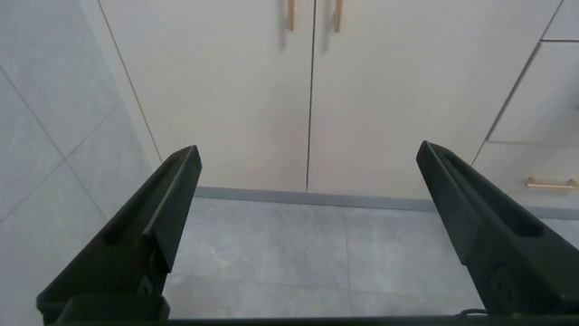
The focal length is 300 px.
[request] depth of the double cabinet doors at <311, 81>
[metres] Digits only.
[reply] 0.625
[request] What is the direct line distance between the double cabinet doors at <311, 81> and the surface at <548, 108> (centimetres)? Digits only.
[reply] 50.1
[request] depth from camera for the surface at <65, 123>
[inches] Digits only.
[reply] 21.7
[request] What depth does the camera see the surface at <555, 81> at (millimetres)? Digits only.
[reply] 571
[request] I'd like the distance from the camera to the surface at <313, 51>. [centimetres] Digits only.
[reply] 57.7
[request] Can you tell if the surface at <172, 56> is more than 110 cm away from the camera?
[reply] no
